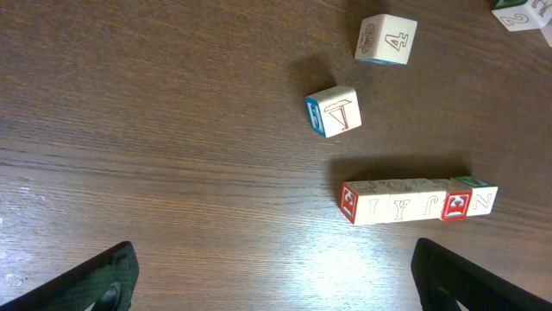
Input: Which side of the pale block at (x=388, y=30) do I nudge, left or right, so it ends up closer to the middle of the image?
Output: right
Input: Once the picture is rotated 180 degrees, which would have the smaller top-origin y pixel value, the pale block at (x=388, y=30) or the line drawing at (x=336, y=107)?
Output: the line drawing
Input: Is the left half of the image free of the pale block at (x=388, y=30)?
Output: yes
